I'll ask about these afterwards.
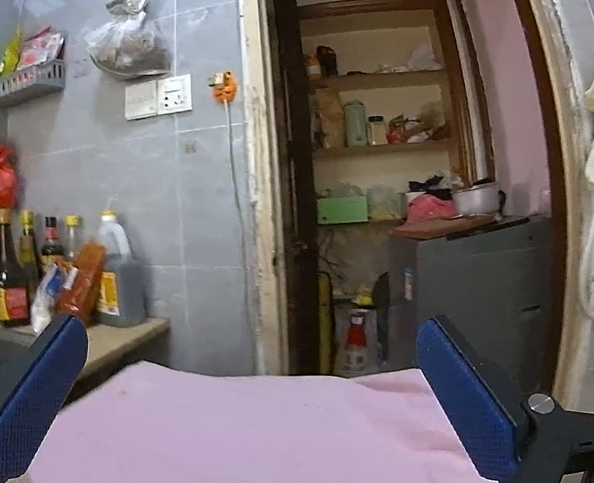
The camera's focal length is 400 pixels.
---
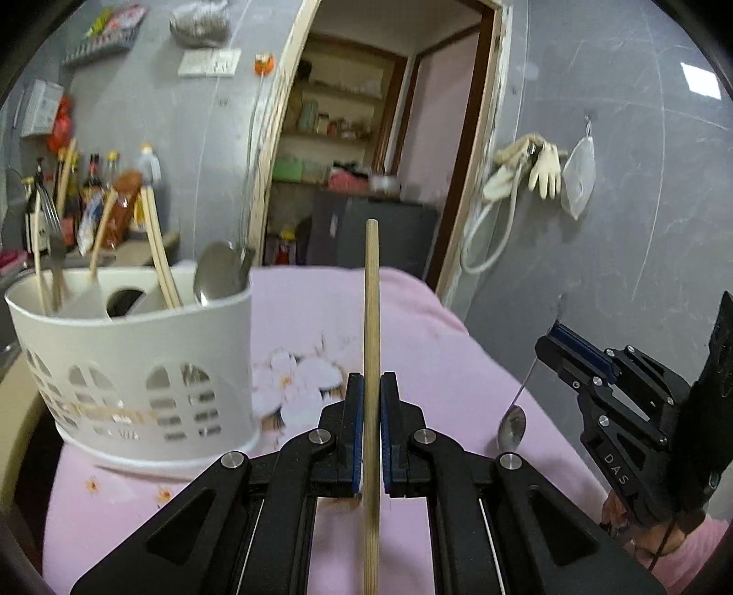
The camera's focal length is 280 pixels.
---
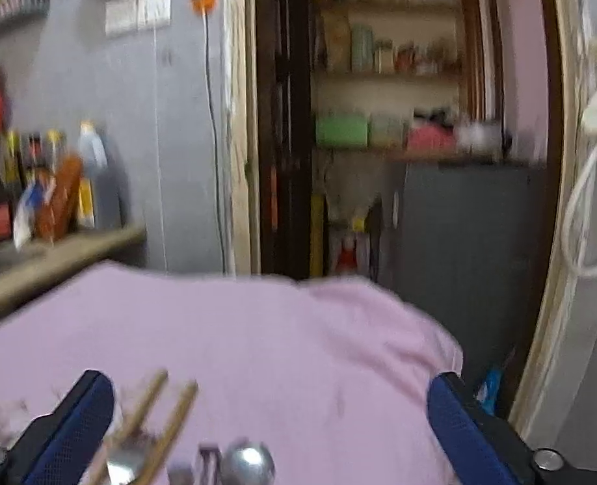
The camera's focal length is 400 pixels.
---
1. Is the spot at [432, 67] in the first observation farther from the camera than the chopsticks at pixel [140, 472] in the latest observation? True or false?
true
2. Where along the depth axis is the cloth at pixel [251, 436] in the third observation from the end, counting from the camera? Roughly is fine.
38 cm
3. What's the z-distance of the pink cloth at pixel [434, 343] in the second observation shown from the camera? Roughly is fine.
38 cm
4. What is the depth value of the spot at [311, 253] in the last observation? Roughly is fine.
185 cm
